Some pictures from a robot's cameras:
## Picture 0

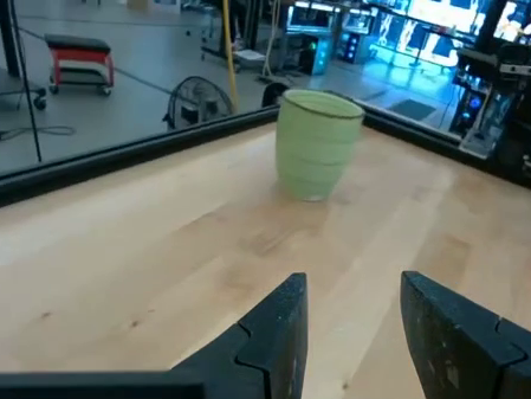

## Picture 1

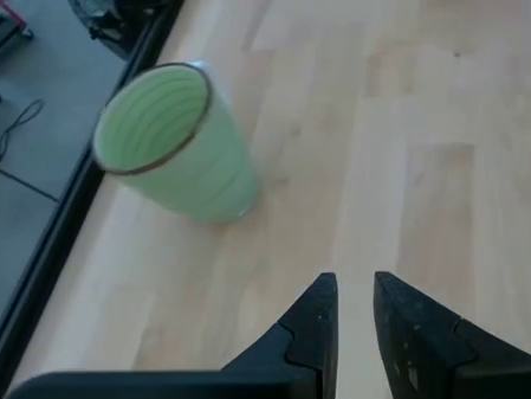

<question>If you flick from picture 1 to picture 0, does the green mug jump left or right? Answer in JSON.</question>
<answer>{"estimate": "right"}</answer>
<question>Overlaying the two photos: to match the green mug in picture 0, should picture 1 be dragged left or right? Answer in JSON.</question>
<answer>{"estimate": "right"}</answer>
